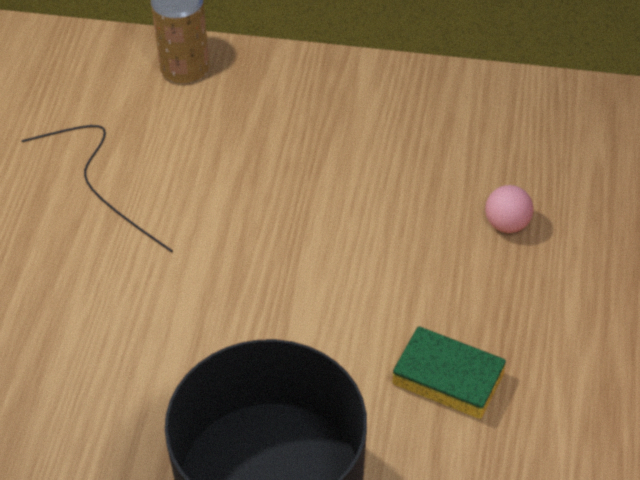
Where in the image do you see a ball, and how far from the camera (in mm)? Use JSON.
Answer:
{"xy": [509, 209], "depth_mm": 1679}

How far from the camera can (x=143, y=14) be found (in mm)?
2936

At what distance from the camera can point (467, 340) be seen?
63.75 inches

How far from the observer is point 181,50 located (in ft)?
6.040

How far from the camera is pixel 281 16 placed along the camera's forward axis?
292.7cm

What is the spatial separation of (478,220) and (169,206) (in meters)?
0.376

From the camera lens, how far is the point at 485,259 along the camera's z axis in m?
1.695

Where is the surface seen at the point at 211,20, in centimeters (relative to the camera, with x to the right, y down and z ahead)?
(-22.0, -44.6, 292.1)

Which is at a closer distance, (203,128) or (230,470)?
(230,470)

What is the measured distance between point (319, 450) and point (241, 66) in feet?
1.988

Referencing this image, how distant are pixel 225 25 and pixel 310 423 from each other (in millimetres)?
1515

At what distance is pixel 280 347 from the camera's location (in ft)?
4.875

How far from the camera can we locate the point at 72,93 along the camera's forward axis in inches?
74.12

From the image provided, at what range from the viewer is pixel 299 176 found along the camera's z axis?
178.3 cm

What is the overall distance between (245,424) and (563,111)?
24.27 inches

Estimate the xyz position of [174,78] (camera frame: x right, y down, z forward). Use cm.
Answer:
(-19.0, -21.1, 188.1)

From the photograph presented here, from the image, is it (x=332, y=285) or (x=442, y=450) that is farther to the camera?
(x=332, y=285)

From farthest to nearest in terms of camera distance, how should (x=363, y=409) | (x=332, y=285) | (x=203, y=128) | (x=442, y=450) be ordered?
(x=203, y=128), (x=332, y=285), (x=442, y=450), (x=363, y=409)
